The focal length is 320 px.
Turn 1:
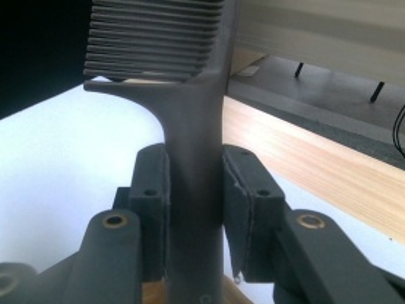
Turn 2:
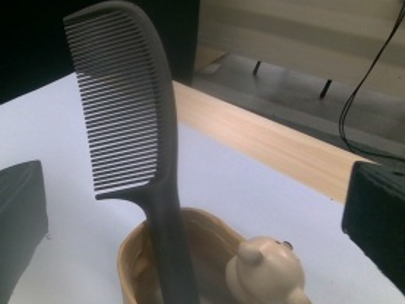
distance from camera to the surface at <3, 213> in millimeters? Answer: 64
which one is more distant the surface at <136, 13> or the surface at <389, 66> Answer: surface at <389, 66>
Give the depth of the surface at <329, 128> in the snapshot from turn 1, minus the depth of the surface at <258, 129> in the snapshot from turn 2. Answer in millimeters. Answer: 1100
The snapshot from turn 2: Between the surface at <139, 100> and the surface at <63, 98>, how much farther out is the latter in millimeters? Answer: 250
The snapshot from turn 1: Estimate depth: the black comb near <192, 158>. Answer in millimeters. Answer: 87
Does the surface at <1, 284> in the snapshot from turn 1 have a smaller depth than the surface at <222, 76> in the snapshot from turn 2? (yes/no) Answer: Yes.
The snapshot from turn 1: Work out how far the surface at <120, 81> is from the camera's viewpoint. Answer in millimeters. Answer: 88
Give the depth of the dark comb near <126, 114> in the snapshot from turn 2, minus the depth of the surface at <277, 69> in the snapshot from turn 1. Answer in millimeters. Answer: -1833
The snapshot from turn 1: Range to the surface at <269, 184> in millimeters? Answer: 79
